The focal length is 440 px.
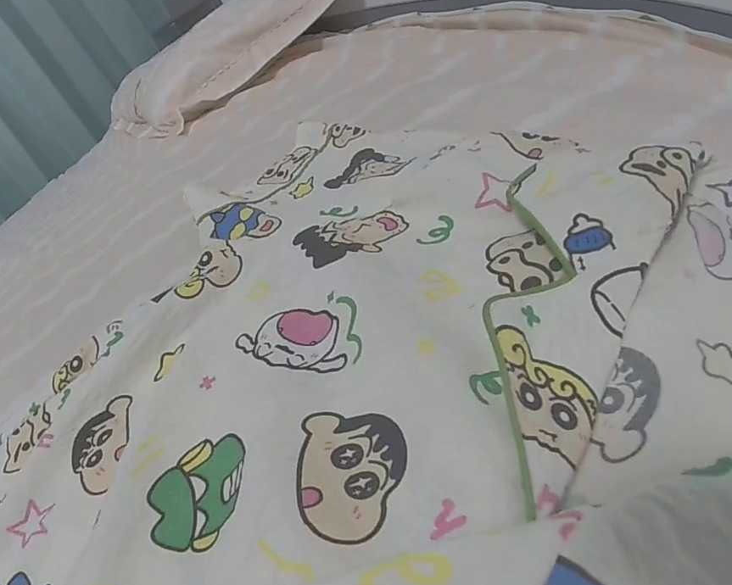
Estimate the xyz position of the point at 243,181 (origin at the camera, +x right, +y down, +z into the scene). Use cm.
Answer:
(-9.7, -9.6, 36.6)

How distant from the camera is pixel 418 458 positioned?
13.1 cm

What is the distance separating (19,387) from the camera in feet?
0.833

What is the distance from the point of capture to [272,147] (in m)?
0.404

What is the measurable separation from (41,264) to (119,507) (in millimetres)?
436

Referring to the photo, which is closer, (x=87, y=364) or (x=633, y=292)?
(x=633, y=292)

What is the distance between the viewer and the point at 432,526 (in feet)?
0.373

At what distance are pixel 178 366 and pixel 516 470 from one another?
15.7 cm

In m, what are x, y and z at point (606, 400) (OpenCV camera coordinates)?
(0.080, 0.031, 0.140)

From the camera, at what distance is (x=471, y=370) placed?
0.145m

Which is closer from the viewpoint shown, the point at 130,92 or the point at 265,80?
the point at 265,80

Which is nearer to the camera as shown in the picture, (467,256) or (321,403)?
(321,403)

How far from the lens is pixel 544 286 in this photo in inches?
6.56

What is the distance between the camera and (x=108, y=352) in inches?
8.65

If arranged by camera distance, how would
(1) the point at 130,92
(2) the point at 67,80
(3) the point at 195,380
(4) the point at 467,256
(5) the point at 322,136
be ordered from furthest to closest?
1. (2) the point at 67,80
2. (1) the point at 130,92
3. (5) the point at 322,136
4. (4) the point at 467,256
5. (3) the point at 195,380

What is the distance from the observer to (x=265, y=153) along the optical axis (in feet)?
1.311

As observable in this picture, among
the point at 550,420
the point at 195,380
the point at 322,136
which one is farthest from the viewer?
the point at 322,136

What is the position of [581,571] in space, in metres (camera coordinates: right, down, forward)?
(0.040, 0.044, 0.064)

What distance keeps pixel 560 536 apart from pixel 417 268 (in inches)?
5.86

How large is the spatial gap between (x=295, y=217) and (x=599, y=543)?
0.232m

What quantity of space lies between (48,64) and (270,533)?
1.614m

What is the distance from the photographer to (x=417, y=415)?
0.141m

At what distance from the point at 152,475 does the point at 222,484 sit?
37 mm
